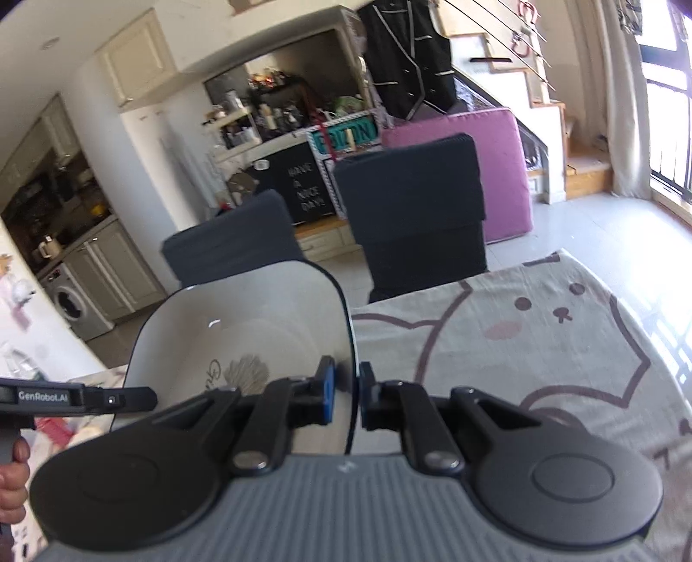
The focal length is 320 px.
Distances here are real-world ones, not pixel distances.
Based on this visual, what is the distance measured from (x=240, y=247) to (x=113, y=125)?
157.8 centimetres

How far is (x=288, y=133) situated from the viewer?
1.693 metres

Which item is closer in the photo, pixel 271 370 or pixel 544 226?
pixel 271 370

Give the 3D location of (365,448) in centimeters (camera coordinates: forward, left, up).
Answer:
(32.0, -2.0, -16.7)

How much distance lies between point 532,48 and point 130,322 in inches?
143.76

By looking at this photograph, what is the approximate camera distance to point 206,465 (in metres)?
0.052

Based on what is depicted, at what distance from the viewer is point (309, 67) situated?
67.72 inches

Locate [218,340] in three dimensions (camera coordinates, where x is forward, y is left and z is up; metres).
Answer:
(0.206, 0.088, -0.032)

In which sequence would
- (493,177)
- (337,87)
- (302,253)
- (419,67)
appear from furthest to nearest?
(337,87)
(493,177)
(419,67)
(302,253)

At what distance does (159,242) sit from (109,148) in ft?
2.596

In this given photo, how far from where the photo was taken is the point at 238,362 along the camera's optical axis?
19.1 cm

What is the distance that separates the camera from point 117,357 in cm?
199.2

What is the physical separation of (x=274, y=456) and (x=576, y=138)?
300.1 centimetres

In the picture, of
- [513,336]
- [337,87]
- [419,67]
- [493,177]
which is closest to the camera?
[513,336]

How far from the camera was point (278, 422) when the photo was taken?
2.77 inches

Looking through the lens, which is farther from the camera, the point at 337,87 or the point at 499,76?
the point at 337,87

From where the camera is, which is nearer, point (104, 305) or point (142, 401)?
point (142, 401)

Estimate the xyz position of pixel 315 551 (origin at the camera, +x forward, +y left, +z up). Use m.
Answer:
(0.036, 0.005, -0.038)

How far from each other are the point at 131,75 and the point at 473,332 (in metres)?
2.113

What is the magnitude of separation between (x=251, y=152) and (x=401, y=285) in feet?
4.438

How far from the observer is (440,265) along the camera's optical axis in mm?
982

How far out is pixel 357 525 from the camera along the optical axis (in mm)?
41

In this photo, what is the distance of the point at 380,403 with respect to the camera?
0.093 metres
